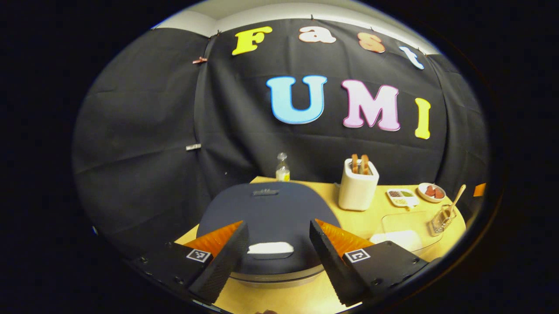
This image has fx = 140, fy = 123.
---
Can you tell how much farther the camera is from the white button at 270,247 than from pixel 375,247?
6.7 centimeters.
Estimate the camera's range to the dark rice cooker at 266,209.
20.3 centimeters.
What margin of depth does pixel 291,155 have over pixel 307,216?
61.7 centimeters.
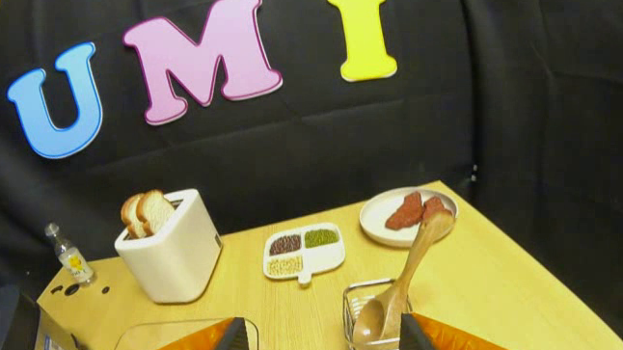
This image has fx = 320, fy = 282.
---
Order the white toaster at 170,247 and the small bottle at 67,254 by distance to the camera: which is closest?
The white toaster.
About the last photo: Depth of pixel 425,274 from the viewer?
45.8 centimeters.
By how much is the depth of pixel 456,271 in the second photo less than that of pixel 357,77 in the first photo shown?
12.9 centimeters.
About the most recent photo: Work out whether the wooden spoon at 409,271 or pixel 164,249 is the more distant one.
Pixel 164,249.
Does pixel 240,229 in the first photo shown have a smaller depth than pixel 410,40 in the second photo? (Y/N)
Y.
